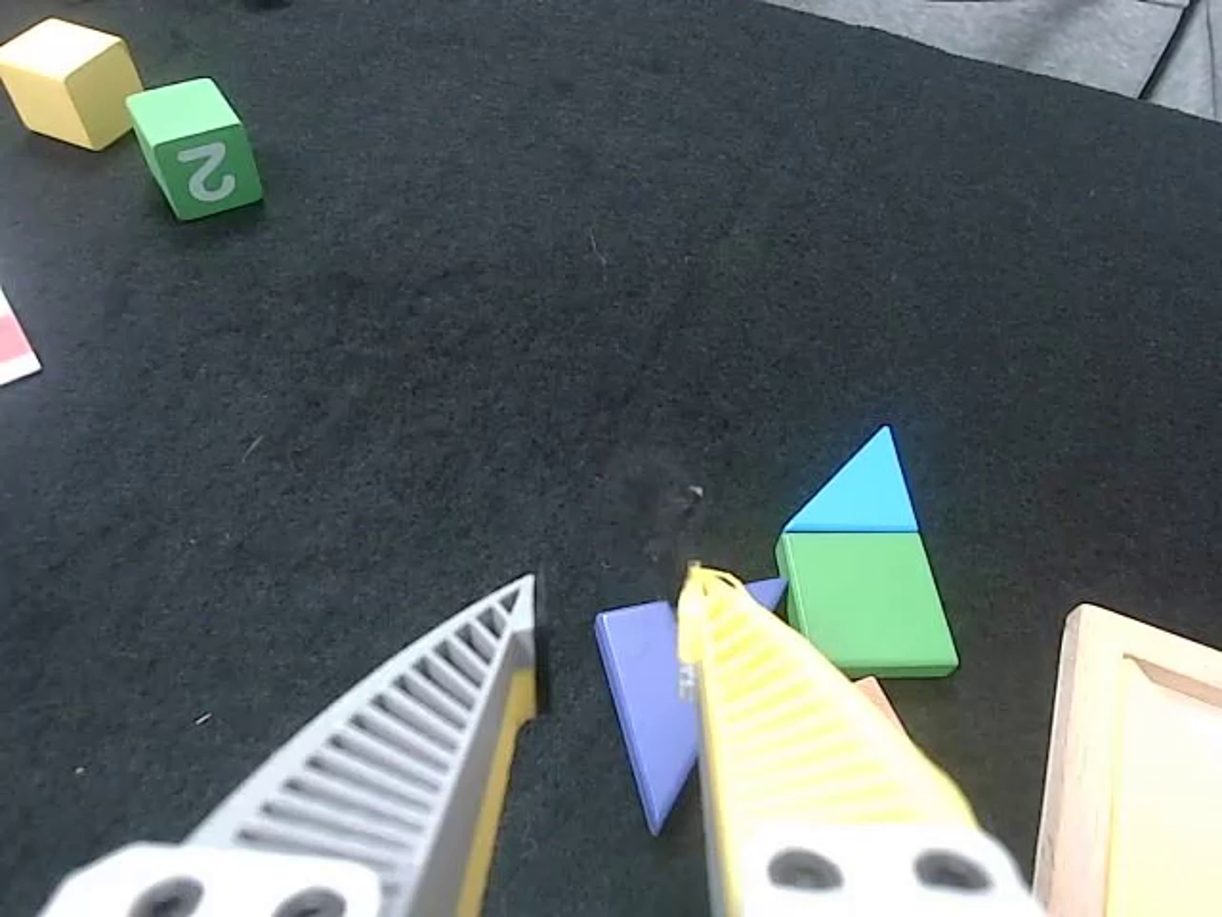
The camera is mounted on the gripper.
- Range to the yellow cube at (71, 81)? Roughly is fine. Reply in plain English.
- 266 mm or so.
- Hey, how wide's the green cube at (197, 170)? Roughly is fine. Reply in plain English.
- About 29 mm across.
